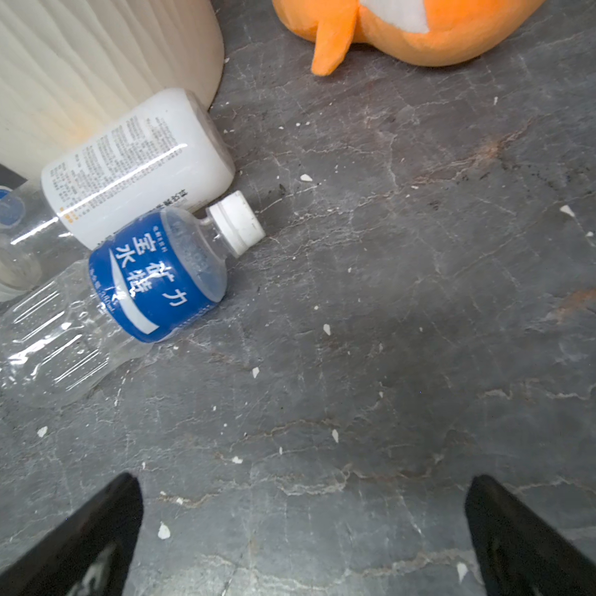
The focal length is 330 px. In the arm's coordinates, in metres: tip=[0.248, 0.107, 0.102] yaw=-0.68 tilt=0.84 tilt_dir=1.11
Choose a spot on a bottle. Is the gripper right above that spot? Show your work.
Bottle: at (153, 278)
Where the gripper would land: (342, 459)
Gap right in the picture ≈ -0.087 m
Gap up in the picture ≈ 0.082 m
Picture right, in the arm's axes = (cos(yaw), sin(yaw)) = (cos(-0.68), sin(-0.68)) = (0.778, -0.629)
Picture up, in the arm's axes = (-sin(yaw), cos(yaw)) = (0.629, 0.778)
Move = gap right × picture right + gap up × picture up = -0.087 × (0.778, -0.629) + 0.082 × (0.629, 0.778) = (-0.016, 0.119) m
Goal = tip + move = (0.248, 0.107) + (-0.016, 0.119) = (0.232, 0.226) m
Length of the move = √((-0.016)² + 0.119²) = 0.120 m
Lined up (within 0.02 m)? 0.120 ≥ 0.02, so no
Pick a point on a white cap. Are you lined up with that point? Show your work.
White cap: at (232, 214)
Where the gripper would land: (342, 459)
Gap right in the picture ≈ -0.051 m
Gap up in the picture ≈ 0.121 m
Picture right, in the arm's axes = (cos(yaw), sin(yaw)) = (cos(-0.68), sin(-0.68)) = (0.778, -0.629)
Picture up, in the arm's axes = (-sin(yaw), cos(yaw)) = (0.629, 0.778)
Move = gap right × picture right + gap up × picture up = -0.051 × (0.778, -0.629) + 0.121 × (0.629, 0.778) = (0.036, 0.126) m
Goal = tip + move = (0.248, 0.107) + (0.036, 0.126) = (0.284, 0.233) m
Length of the move = √(0.036² + 0.126²) = 0.131 m
Lined up (within 0.02 m)? 0.131 ≥ 0.02, so no
